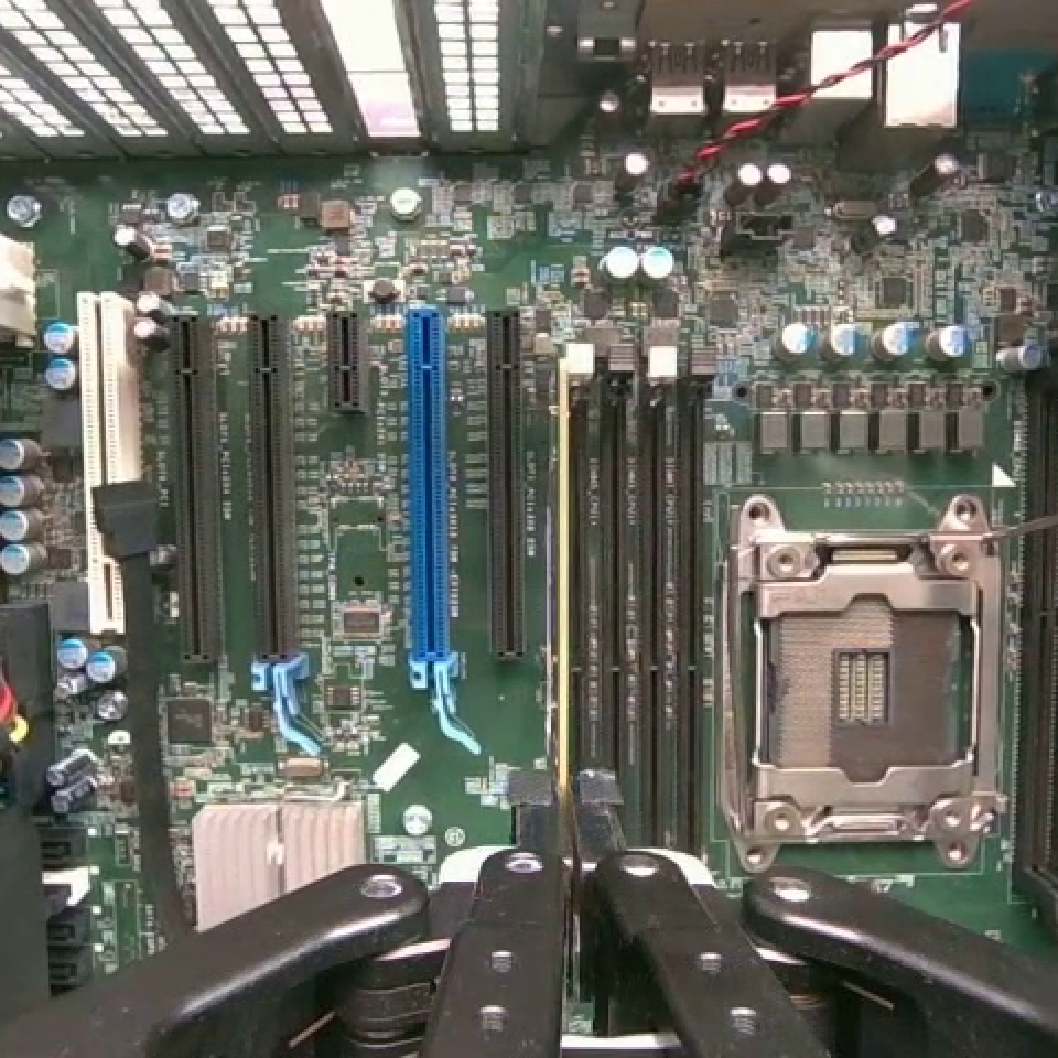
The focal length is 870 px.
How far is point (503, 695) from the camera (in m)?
0.24
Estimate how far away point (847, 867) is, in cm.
23.9
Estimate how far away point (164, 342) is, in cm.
22.6
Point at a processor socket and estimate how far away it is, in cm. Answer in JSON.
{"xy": [860, 664], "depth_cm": 23.3}
